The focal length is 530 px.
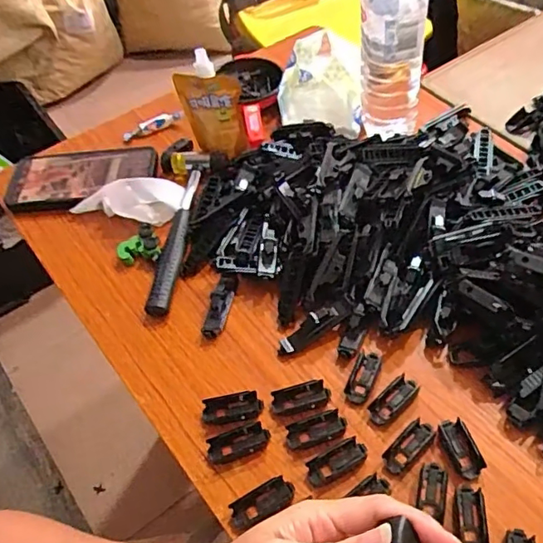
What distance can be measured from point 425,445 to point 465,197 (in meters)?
0.260

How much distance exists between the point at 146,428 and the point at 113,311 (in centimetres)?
71.3

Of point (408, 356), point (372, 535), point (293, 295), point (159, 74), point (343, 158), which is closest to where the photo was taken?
point (372, 535)

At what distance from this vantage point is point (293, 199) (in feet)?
1.750

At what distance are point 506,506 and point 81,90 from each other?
2096 millimetres

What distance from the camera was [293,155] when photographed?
0.626m

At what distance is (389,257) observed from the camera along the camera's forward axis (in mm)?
494

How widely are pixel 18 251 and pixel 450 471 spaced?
61.00 inches

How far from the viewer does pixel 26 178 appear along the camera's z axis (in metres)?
0.680

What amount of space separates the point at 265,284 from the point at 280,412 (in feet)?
0.470

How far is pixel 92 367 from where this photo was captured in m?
1.292

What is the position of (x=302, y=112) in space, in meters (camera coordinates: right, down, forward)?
(0.042, -0.187, 0.666)

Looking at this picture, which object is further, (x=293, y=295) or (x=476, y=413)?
(x=293, y=295)

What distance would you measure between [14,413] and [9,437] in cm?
5.5

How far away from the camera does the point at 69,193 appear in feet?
2.128

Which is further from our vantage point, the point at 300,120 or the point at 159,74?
the point at 159,74

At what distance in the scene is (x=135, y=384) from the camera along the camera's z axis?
489 millimetres

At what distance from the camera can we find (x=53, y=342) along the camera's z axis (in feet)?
4.416

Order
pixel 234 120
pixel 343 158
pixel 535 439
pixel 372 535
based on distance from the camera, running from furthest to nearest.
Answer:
pixel 234 120 → pixel 343 158 → pixel 535 439 → pixel 372 535

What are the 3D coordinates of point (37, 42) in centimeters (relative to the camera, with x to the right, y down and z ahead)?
(-51.9, -50.9, 138.7)

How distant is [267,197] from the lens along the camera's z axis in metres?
0.573

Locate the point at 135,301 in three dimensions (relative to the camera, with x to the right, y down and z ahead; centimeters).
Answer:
(-12.9, 3.3, 54.4)

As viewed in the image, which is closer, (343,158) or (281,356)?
(281,356)
